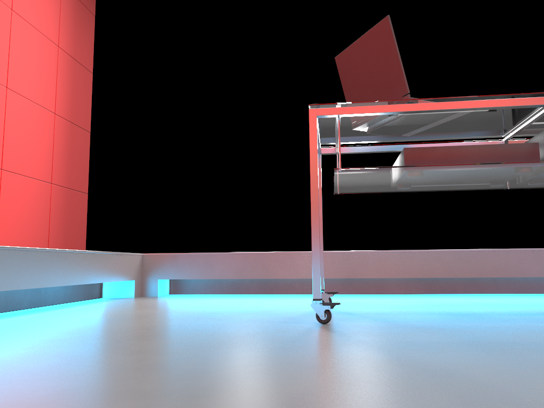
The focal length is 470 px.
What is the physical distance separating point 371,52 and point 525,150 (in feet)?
2.00

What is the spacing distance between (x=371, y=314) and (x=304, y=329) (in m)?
0.47

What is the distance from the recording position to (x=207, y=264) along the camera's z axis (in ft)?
8.97

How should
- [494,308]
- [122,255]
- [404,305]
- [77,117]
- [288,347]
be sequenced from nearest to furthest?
1. [288,347]
2. [494,308]
3. [404,305]
4. [122,255]
5. [77,117]

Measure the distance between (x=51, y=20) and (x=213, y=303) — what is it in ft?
7.97

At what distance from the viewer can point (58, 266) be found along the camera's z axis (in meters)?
1.93

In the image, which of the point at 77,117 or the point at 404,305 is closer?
the point at 404,305

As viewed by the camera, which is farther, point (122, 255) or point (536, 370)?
point (122, 255)

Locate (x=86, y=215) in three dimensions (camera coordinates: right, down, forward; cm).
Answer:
(-146, 9, 371)

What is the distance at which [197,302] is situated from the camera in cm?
230

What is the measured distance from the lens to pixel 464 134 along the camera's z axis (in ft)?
6.12

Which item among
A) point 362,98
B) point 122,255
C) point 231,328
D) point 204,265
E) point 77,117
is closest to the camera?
point 231,328

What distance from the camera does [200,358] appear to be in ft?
3.02

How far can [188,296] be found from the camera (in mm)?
2736

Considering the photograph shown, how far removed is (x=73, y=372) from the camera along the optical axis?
2.65 feet

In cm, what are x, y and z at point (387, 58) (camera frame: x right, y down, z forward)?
(38, -48, 156)

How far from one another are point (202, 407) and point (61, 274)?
1.57m

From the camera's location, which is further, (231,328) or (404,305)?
(404,305)

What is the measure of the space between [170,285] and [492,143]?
2.00m

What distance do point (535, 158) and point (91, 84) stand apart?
338cm

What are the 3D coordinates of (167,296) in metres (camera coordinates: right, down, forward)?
(-0.62, 0.55, 2.80)

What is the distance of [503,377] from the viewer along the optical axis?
741 millimetres

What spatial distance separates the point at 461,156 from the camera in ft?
5.19
